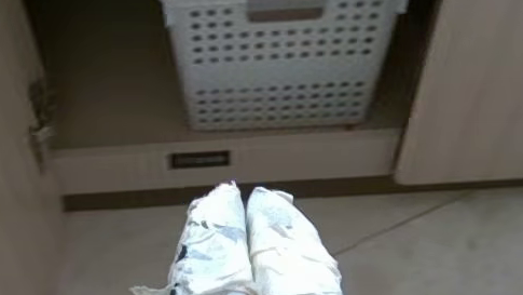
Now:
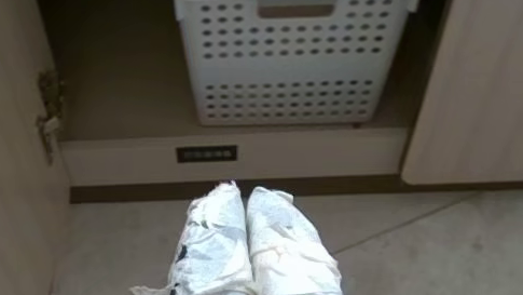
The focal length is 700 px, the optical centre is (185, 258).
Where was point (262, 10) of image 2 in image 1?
[251, 14]
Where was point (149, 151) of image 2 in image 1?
[141, 158]
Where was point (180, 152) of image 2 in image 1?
[173, 158]
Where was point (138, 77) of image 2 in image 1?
[128, 83]
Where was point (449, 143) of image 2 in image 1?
[442, 142]
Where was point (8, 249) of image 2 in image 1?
[1, 260]
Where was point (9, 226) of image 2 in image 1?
[2, 237]
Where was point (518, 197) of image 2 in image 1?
[511, 194]
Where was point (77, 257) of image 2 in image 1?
[71, 266]
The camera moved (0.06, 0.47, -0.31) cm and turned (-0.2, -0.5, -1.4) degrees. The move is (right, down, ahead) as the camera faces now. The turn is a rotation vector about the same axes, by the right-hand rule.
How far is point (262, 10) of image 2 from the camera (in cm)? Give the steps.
Same point in image 1: (251, 14)
Lens distortion: small
Corrected for the turn = (251, 14) rotated by (0.2, 0.5, 1.4) degrees = (263, 13)
Disparity in y = 13 - 10 = 3 px, too small to triangulate
Depth ≈ 69.3 cm
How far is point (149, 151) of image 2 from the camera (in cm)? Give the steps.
Same point in image 1: (141, 158)
Lens distortion: small
Corrected for the turn = (141, 158) rotated by (0.2, 0.5, 1.4) degrees = (150, 155)
Disparity in y = 155 - 151 = 4 px, too small to triangulate
Depth ≈ 80.6 cm
